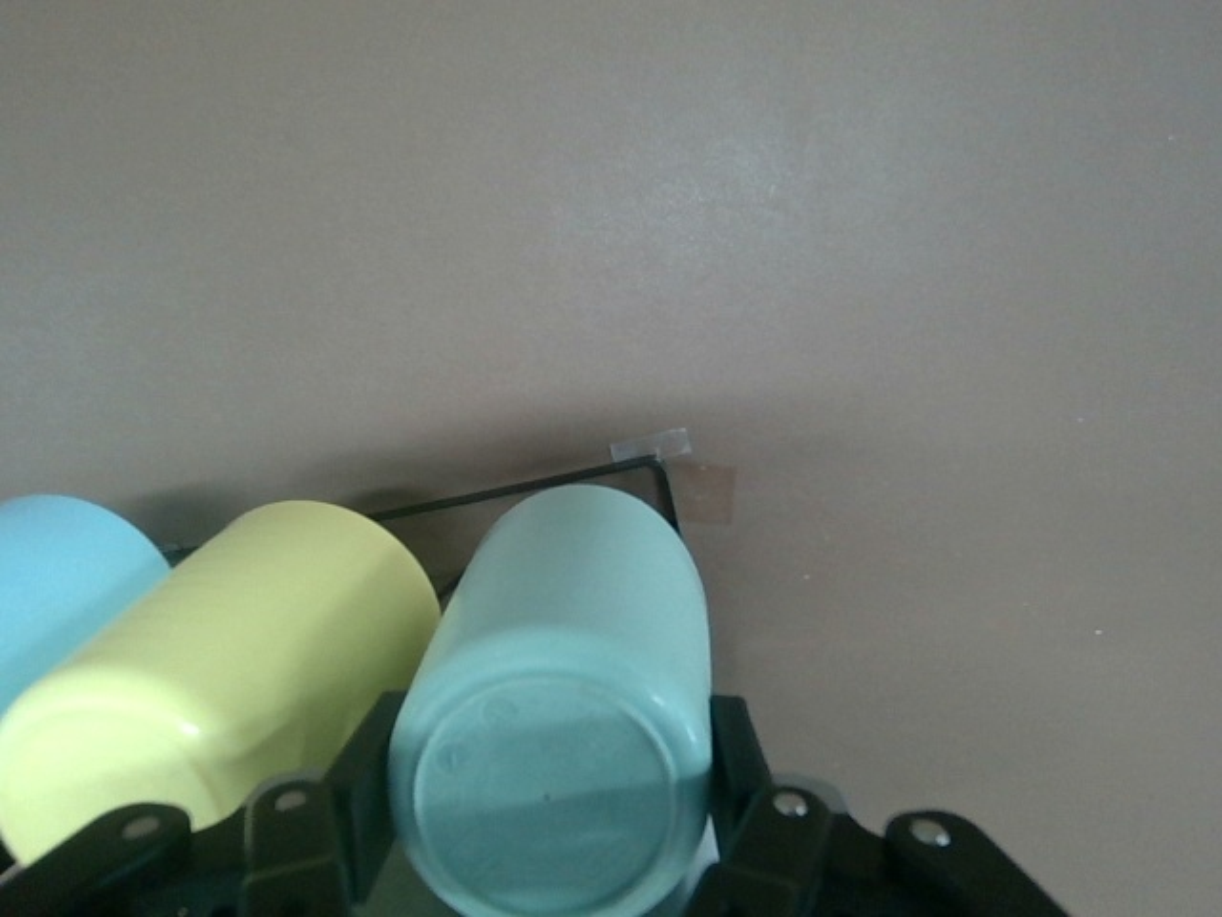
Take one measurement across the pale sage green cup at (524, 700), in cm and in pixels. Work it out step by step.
True size ≈ 5.2 cm
Opposite edges: (405, 700), (709, 700)
Size in pixels = 709 − 405 = 304 px
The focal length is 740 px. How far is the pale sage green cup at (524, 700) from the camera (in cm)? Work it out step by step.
Distance = focal length × true size / size in pixels = 740 × 5.2 / 304 = 12.7 cm
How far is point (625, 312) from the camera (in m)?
0.277
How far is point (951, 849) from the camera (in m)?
0.100
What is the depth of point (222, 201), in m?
0.274
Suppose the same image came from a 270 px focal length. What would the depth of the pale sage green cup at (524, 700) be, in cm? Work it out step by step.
Distance = focal length × true size / size in pixels = 270 × 5.2 / 304 = 4.6 cm
